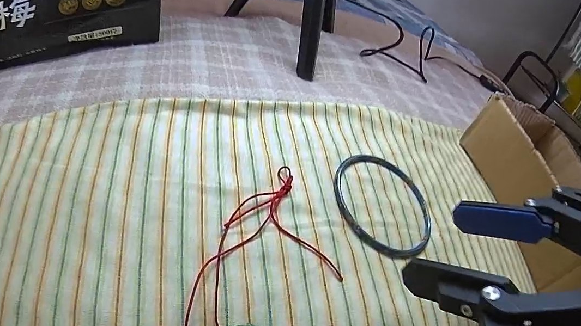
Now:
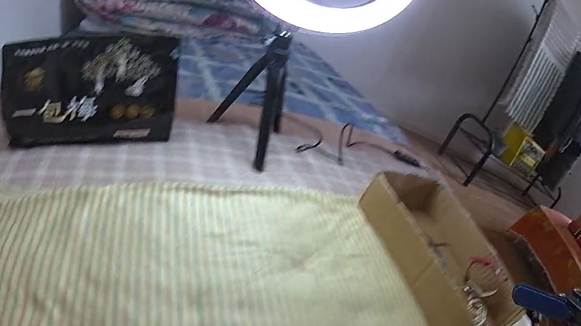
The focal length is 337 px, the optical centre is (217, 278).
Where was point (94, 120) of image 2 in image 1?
[37, 26]
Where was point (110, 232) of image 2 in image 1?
[23, 202]
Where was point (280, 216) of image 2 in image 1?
[350, 152]
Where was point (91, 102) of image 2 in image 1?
[26, 2]
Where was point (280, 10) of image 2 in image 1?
out of view
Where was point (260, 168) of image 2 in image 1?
[308, 75]
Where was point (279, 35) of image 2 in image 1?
out of view
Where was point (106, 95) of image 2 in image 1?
out of view
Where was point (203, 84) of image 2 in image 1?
out of view
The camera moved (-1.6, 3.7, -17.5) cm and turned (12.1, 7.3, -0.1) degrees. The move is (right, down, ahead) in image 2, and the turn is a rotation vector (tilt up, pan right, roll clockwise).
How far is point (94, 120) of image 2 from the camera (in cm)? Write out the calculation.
In image 1: (37, 26)
Lens distortion: too large to triangulate
Depth ≈ 38.1 cm
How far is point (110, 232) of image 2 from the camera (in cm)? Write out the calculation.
In image 1: (23, 202)
Lens distortion: too large to triangulate
Depth ≈ 31.9 cm
